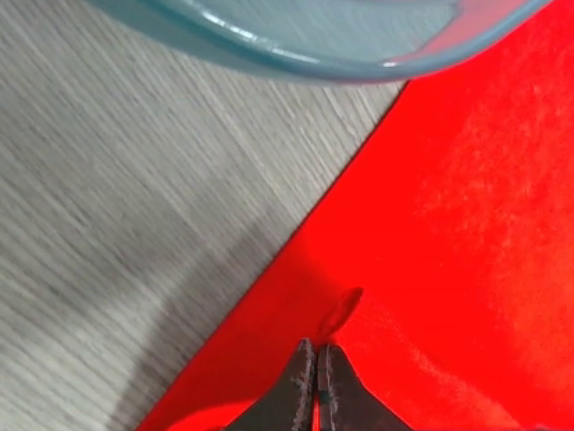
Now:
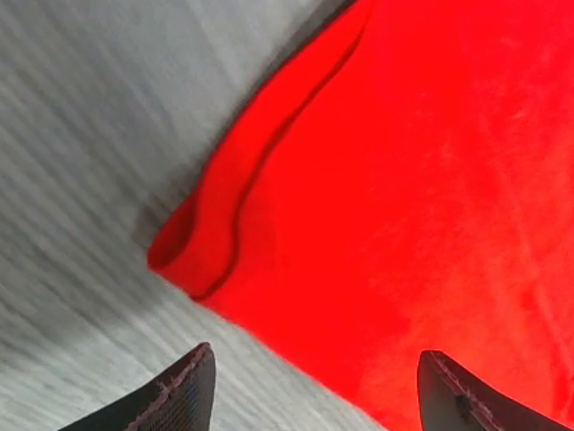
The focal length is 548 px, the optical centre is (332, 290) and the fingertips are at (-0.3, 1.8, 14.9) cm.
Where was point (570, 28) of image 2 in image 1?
[546, 161]
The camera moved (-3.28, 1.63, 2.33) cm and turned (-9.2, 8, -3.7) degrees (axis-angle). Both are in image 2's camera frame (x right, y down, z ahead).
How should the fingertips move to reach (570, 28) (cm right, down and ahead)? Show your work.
Same point in image 1: (546, 161)
Lens distortion: small
Corrected for the turn = (546, 161) rotated by (9.2, -8, 3.7) degrees = (481, 84)
Shift in x = 481 - 570 = -89 px
Pixels from centre = 481 - 332 = 149 px
Depth = (focal length × move right - pixels from centre × move ahead) / shift = (548 × (-3.28) - 149 × 2.33) / (-89) = (-1797.44 - 347.17) / (-89) = -2144.61 / (-89) = 24.1 cm
Right of the camera ≈ 10.7 cm
Down from the camera ≈ -11.7 cm
Offset = (right, down, depth) - fingertips = (10.7, -11.7, 24.1) - (-0.3, 1.8, 14.9) = (11.0, -13.5, 9.2) cm
Is that point where the fingertips would close? no
